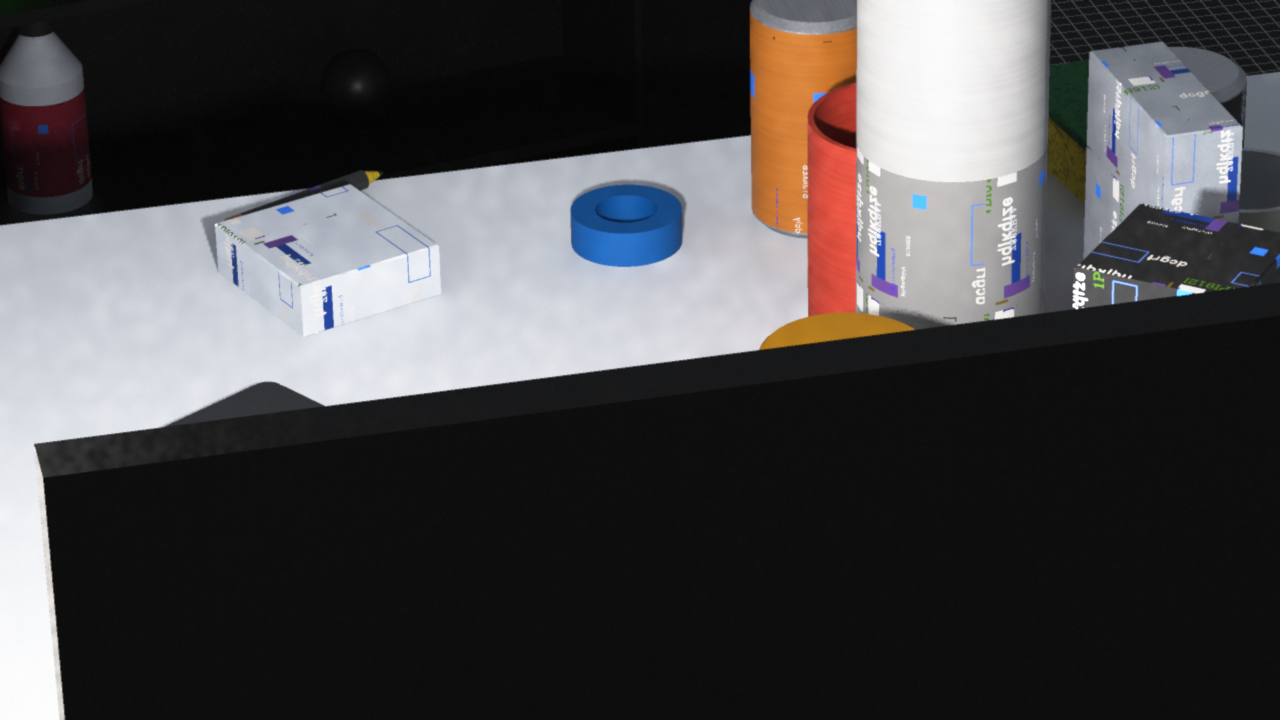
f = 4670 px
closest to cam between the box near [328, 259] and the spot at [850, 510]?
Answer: The spot at [850, 510]
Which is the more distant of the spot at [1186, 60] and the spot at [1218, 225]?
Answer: The spot at [1186, 60]
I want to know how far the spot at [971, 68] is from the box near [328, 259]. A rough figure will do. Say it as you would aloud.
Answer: Forty centimetres
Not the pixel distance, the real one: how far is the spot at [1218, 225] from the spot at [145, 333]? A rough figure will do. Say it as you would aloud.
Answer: Sixty centimetres
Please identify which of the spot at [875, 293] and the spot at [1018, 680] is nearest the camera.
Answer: The spot at [1018, 680]
